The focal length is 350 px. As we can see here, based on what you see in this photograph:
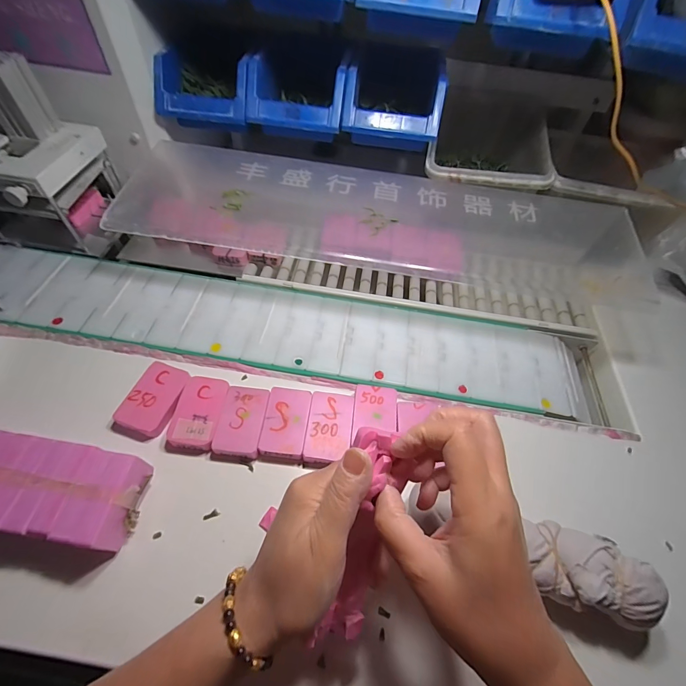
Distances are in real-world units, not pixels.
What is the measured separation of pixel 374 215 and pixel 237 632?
39.1 centimetres

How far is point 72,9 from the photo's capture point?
382 millimetres

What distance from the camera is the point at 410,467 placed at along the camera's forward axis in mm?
226

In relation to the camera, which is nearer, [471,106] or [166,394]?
[166,394]

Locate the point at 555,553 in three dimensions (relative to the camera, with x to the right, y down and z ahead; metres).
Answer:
(0.165, 0.164, 0.271)

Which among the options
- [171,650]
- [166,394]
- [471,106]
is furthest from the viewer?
[471,106]

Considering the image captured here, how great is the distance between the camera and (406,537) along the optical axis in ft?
0.627

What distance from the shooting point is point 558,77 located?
1.678ft

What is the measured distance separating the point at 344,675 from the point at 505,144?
0.718 meters

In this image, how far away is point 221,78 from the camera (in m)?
0.504

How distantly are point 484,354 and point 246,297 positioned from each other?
0.308 meters

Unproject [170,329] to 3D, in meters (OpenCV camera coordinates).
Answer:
(-0.206, -0.016, 0.414)

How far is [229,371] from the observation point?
0.395 m

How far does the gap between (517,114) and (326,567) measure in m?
0.670

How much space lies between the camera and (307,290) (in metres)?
0.472

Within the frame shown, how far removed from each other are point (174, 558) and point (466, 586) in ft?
0.801

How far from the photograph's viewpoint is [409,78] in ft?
1.639

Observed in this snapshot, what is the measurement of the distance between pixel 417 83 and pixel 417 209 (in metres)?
0.217

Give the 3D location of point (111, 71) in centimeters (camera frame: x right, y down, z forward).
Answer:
(-28.3, -33.3, 42.6)

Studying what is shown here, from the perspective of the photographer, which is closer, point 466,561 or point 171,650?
point 466,561

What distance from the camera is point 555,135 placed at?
1.869 feet

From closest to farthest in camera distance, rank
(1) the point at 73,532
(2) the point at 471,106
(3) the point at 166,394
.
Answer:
(1) the point at 73,532 < (3) the point at 166,394 < (2) the point at 471,106

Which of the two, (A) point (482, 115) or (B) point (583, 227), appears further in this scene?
(A) point (482, 115)
